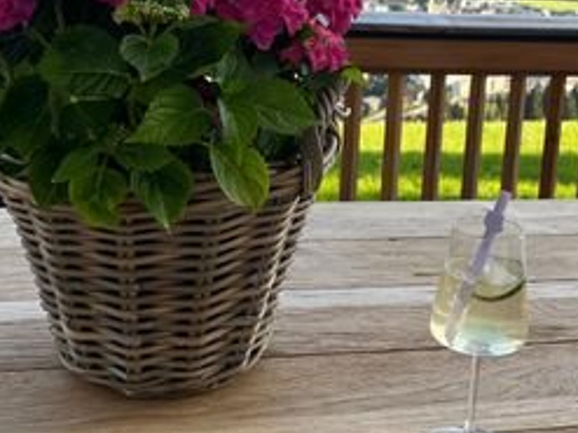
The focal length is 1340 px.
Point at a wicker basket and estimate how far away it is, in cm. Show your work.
Pixel: (169, 279)
Edge pixels: (47, 317), (296, 242)
Apparent size = √((296 − 47)² + (317 − 242)²) = 260 px
Physical size ≈ 23.8 cm
Depth = focal length × physical size / apparent size = 1340 × 23.8 / 260 = 122.7 cm
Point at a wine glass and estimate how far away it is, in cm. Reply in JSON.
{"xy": [478, 333], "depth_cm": 120.2}
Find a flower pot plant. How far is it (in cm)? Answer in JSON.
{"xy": [132, 99], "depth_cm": 112.6}
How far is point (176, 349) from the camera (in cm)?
124.7
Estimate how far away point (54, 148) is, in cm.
113.7
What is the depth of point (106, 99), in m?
1.12
